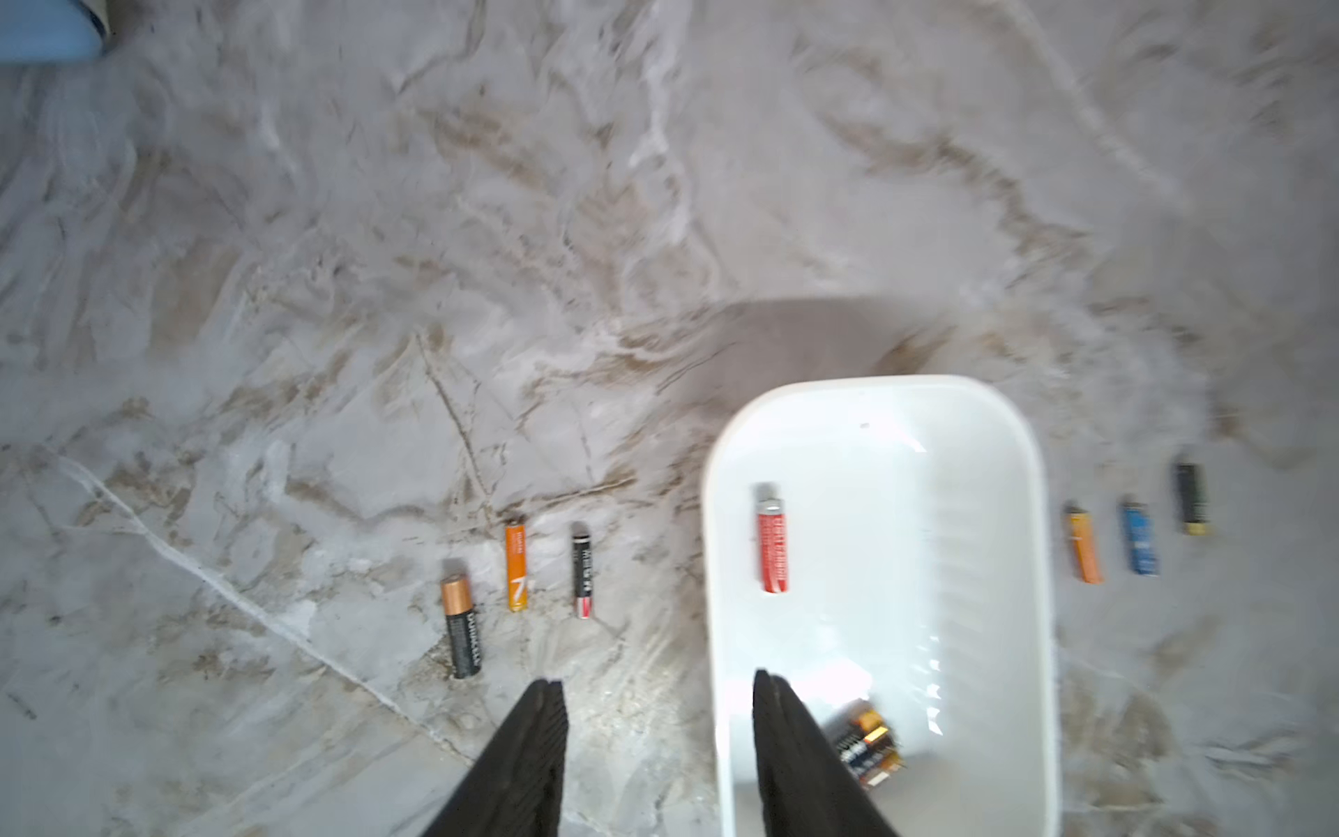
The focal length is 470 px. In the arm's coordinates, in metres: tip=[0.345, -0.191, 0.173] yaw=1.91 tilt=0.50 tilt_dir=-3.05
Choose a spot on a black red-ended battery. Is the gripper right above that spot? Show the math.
Black red-ended battery: pixel (581, 576)
Where the gripper would land: (623, 538)
Offset right in the picture ≈ -0.022 m
Offset up in the picture ≈ -0.018 m
Picture right, in the arm's axes = (cos(yaw), sin(yaw)) = (cos(1.91), sin(1.91)) = (-0.333, 0.943)
Picture up, in the arm's axes = (-sin(yaw), cos(yaw)) = (-0.943, -0.333)
Move = offset right × picture right + offset up × picture up = -0.022 × (-0.333, 0.943) + (-0.018) × (-0.943, -0.333) = (0.024, -0.015) m
New position = tip + move = (0.345, -0.191) + (0.024, -0.015) = (0.369, -0.206) m
Length of the move = √(0.024² + (-0.015)²) = 0.028 m
Lined up (within 0.02 m)? 0.028 ≥ 0.02, so no
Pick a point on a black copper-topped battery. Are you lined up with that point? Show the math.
Black copper-topped battery: pixel (460, 628)
Where the gripper would land: (623, 538)
Offset right in the picture ≈ -0.084 m
Offset up in the picture ≈ -0.038 m
Picture right, in the arm's axes = (cos(yaw), sin(yaw)) = (cos(1.91), sin(1.91)) = (-0.333, 0.943)
Picture up, in the arm's axes = (-sin(yaw), cos(yaw)) = (-0.943, -0.333)
Move = offset right × picture right + offset up × picture up = -0.084 × (-0.333, 0.943) + (-0.038) × (-0.943, -0.333) = (0.064, -0.067) m
New position = tip + move = (0.345, -0.191) + (0.064, -0.067) = (0.409, -0.258) m
Length of the move = √(0.064² + (-0.067)²) = 0.093 m
Lined up (within 0.02 m)? 0.093 ≥ 0.02, so no
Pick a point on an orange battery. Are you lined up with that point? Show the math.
Orange battery: pixel (515, 566)
Where the gripper would land: (623, 538)
Offset right in the picture ≈ -0.057 m
Offset up in the picture ≈ -0.011 m
Picture right, in the arm's axes = (cos(yaw), sin(yaw)) = (cos(1.91), sin(1.91)) = (-0.333, 0.943)
Picture up, in the arm's axes = (-sin(yaw), cos(yaw)) = (-0.943, -0.333)
Move = offset right × picture right + offset up × picture up = -0.057 × (-0.333, 0.943) + (-0.011) × (-0.943, -0.333) = (0.029, -0.050) m
New position = tip + move = (0.345, -0.191) + (0.029, -0.050) = (0.374, -0.241) m
Length of the move = √(0.029² + (-0.050)²) = 0.058 m
Lined up (within 0.02 m)? 0.058 ≥ 0.02, so no
